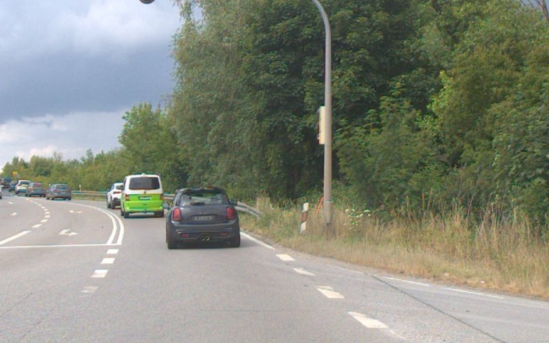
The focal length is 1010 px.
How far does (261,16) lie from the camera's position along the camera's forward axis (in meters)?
37.4

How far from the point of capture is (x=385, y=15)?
119 feet

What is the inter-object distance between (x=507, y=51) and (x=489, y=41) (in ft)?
6.48

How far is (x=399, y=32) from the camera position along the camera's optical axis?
36.9 meters

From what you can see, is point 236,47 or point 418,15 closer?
point 418,15

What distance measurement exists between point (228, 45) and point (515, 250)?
23.7 metres

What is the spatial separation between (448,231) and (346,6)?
16.8 meters

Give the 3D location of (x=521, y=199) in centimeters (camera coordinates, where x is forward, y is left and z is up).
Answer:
(1989, -476, -53)

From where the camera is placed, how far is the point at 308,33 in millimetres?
35709

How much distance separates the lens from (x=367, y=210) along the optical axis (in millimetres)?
22800

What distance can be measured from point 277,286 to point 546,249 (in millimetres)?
5183

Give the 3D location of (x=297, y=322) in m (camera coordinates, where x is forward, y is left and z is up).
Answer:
(11.45, -0.25, -1.62)

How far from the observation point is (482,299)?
14.4m

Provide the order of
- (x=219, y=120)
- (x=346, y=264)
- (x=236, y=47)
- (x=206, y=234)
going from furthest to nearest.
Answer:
1. (x=219, y=120)
2. (x=236, y=47)
3. (x=206, y=234)
4. (x=346, y=264)

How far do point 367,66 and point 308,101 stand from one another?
2526 mm

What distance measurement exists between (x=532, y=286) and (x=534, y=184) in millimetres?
3978

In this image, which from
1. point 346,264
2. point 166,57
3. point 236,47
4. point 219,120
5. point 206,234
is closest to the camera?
point 346,264

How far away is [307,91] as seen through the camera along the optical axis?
3761 centimetres

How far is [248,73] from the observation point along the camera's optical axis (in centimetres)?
3771

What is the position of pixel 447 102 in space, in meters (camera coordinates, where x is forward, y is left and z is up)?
(31.89, -5.37, 2.04)

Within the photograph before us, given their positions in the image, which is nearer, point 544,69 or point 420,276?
point 420,276

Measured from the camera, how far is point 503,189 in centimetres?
2040

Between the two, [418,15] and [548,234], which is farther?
[418,15]
